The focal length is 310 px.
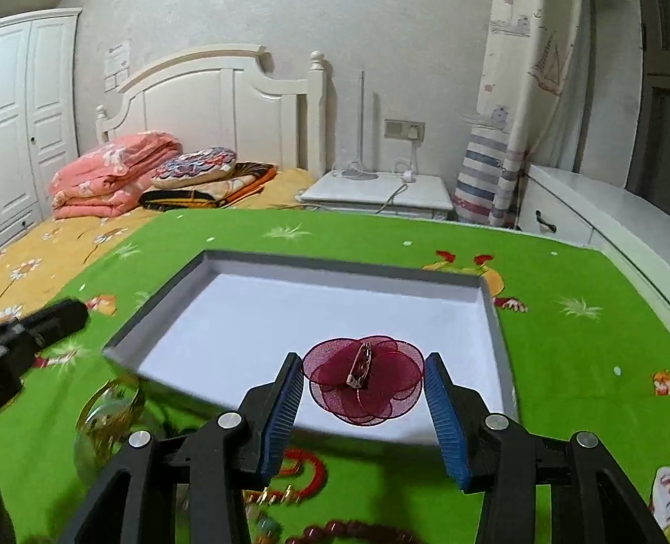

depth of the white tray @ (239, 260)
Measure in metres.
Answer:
0.318
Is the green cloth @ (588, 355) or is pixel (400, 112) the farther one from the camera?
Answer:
pixel (400, 112)
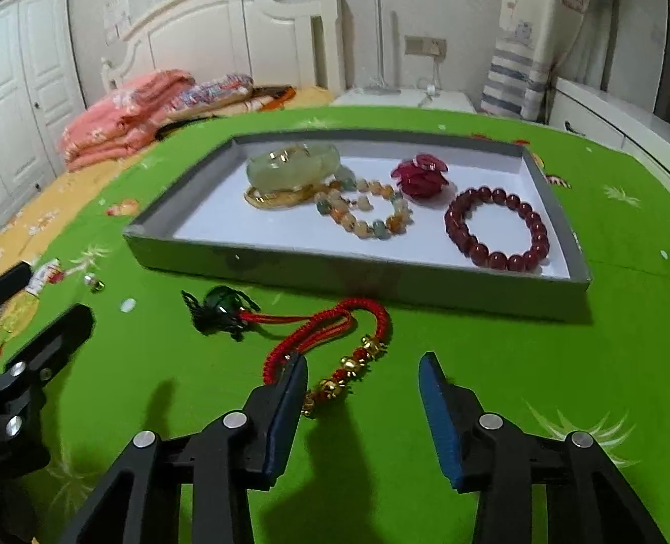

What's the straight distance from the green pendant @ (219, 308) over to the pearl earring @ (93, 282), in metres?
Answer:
0.137
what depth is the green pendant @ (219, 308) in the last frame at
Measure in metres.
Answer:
0.161
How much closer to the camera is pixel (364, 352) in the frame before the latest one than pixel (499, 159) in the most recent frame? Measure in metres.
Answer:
0.119
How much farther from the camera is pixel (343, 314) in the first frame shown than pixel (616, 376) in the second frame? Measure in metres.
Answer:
0.166
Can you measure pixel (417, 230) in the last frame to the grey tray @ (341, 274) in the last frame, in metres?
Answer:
0.071
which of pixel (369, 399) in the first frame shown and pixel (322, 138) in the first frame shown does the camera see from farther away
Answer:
pixel (322, 138) in the first frame shown
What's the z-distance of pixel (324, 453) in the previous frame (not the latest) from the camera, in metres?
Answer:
0.163
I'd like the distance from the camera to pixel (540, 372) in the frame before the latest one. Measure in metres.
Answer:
0.200
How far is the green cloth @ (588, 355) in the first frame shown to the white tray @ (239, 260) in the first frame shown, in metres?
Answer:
0.355
